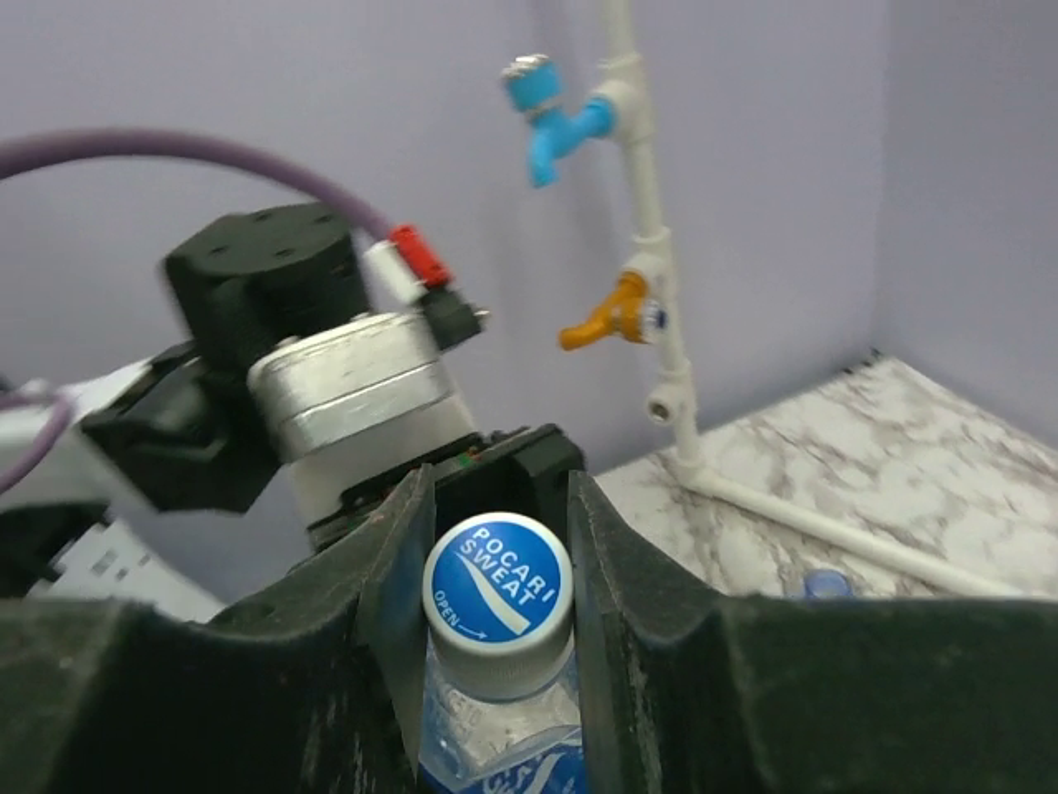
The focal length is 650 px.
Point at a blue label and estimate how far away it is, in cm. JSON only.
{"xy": [498, 574], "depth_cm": 11.2}
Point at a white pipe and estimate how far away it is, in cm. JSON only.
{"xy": [876, 550], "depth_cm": 62.8}
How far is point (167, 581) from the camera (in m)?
0.475
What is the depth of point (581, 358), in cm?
77.6
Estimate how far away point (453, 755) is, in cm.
15.0
